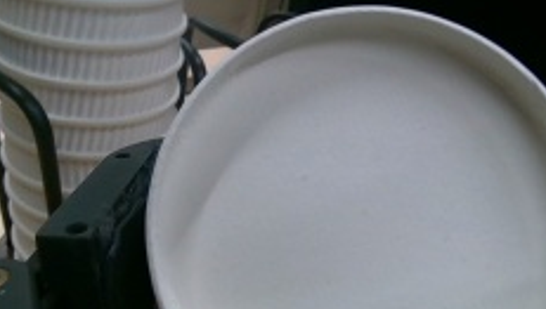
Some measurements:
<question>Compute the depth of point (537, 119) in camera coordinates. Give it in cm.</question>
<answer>Approx. 7.7 cm.</answer>
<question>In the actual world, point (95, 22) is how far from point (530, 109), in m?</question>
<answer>Approx. 0.154 m.</answer>
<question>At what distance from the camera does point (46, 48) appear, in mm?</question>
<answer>Approx. 190 mm.</answer>
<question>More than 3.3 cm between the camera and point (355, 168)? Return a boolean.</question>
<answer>True</answer>
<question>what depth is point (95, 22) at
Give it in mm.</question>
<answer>Approx. 185 mm.</answer>
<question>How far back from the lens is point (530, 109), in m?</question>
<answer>Approx. 0.077 m.</answer>
